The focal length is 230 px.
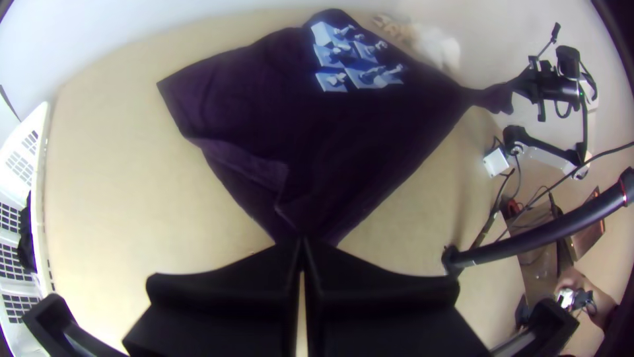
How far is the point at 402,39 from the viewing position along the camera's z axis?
591 mm

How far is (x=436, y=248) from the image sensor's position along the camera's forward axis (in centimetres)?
31.8

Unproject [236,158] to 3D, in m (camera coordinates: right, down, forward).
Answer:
(-0.084, -0.031, 0.288)

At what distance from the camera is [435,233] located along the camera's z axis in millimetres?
328

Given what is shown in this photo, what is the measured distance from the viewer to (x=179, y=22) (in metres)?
0.537

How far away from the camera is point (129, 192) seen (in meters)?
0.253

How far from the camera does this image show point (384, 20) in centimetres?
58.0

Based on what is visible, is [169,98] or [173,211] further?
[169,98]

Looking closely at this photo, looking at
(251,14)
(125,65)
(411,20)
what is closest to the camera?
(125,65)

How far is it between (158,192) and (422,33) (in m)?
0.833

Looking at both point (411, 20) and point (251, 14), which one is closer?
point (251, 14)

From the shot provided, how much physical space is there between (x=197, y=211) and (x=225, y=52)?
32.4 centimetres

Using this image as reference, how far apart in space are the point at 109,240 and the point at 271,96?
0.328 metres

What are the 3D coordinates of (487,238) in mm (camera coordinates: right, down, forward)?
(399, 120, 354)

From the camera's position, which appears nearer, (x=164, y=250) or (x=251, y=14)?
(x=164, y=250)

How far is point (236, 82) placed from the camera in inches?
13.54

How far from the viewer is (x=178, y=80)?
0.336m

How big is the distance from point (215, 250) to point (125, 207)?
0.145 metres

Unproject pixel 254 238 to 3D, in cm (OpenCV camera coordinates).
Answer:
(-5.7, 6.8, 27.0)

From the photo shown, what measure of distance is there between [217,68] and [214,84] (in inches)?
1.77

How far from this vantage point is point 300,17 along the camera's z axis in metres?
0.517

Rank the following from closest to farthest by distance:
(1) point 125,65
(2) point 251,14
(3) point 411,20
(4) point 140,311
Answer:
(4) point 140,311 → (1) point 125,65 → (2) point 251,14 → (3) point 411,20

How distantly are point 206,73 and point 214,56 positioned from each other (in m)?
0.065
